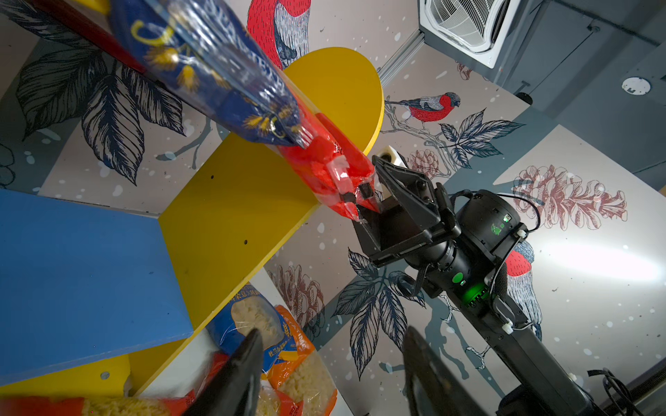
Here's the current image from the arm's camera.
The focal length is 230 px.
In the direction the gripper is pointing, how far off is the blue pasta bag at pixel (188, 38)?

Around 0.8 in.

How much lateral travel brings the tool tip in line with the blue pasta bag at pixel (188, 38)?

Left 1.6 in.

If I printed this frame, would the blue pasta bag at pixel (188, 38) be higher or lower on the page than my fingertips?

Higher.

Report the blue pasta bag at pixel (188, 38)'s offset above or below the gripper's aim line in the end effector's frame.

Up 3.8 in.

